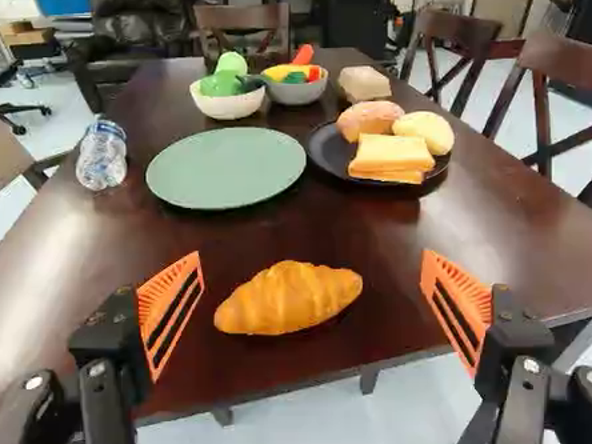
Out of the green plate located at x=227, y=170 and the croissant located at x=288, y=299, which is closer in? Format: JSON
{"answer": "croissant"}
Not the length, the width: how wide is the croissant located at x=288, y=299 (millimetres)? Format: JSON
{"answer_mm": 65}
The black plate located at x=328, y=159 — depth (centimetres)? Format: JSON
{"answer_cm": 56.1}
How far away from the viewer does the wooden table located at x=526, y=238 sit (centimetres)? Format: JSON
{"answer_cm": 40.1}
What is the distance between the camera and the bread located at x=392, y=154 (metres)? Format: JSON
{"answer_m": 0.487}
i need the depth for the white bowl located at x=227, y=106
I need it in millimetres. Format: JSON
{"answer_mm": 669}
